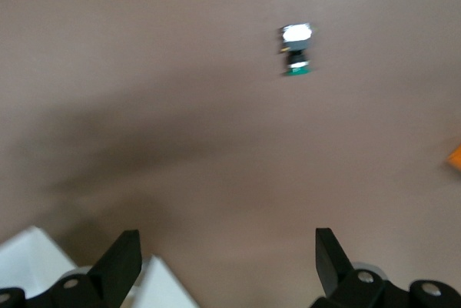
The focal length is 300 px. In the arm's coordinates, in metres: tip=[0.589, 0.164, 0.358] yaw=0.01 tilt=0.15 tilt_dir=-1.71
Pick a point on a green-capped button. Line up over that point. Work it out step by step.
Green-capped button: at (296, 50)
Going straight down, the gripper lands at: (243, 103)
Gap right in the picture ≈ 0.085 m
Gap up in the picture ≈ 0.089 m
Picture right, in the arm's axes = (cos(yaw), sin(yaw)) = (cos(0.01), sin(0.01)) = (1.000, 0.010)
Picture up, in the arm's axes = (-sin(yaw), cos(yaw)) = (-0.010, 1.000)
Move = gap right × picture right + gap up × picture up = 0.085 × (1.000, 0.010) + 0.089 × (-0.010, 1.000) = (0.084, 0.090) m
Goal = tip + move = (0.589, 0.164) + (0.084, 0.090) = (0.673, 0.254) m
Length of the move = √(0.084² + 0.090²) = 0.123 m
Lined up already (within 0.02 m)? 0.123 ≥ 0.02, so no
